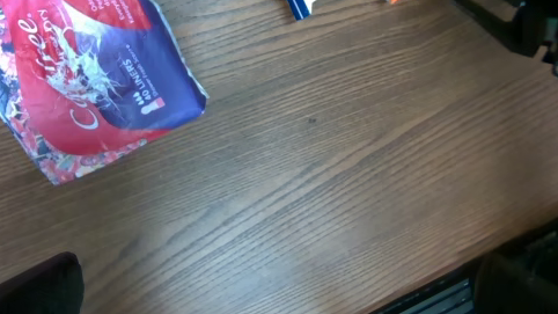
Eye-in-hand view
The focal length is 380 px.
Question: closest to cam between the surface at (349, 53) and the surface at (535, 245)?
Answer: the surface at (349, 53)

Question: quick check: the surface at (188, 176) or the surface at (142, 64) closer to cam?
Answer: the surface at (142, 64)

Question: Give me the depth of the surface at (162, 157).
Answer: 12.8 inches

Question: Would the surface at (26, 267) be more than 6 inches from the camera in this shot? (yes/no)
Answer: yes

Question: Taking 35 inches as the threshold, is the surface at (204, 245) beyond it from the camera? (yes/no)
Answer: no

